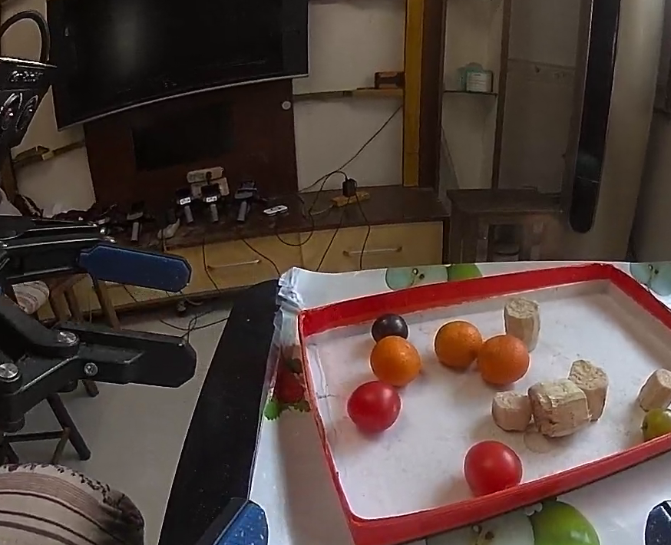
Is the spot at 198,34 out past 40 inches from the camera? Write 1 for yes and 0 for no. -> 1
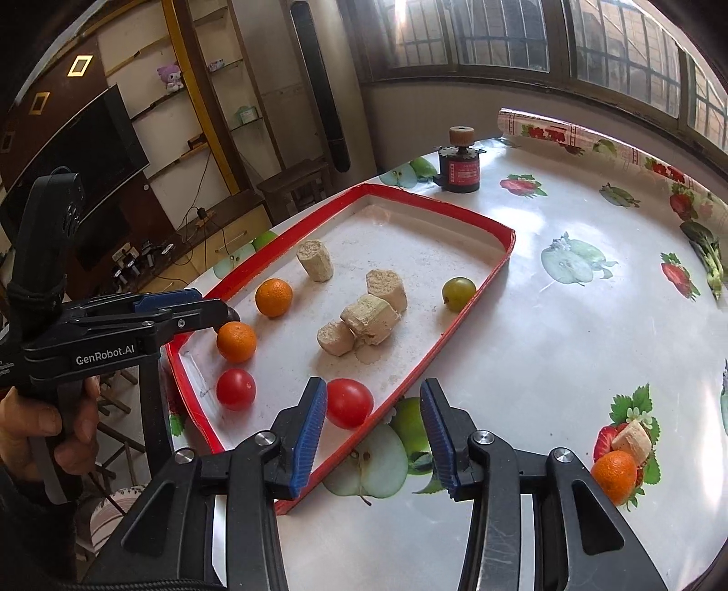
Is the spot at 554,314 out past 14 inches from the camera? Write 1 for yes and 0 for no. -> 0
